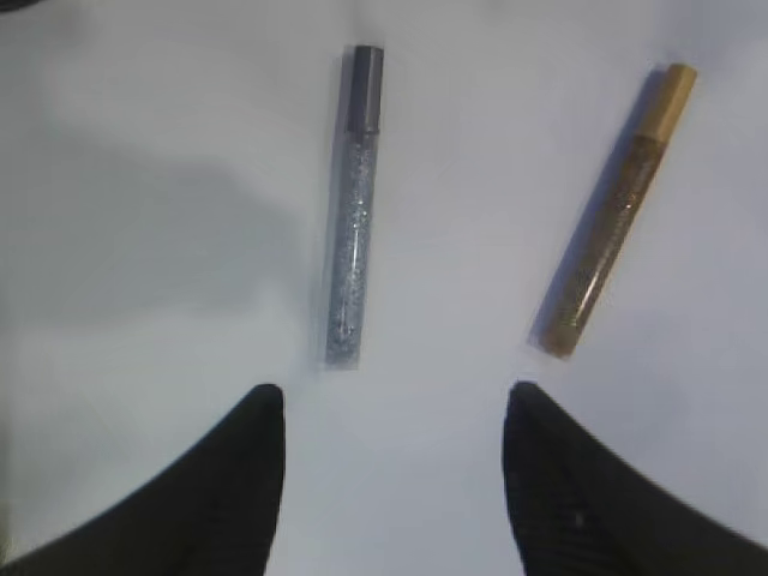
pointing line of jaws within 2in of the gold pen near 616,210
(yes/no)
no

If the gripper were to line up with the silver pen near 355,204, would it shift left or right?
left

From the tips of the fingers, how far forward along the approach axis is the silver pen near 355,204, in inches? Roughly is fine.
5in

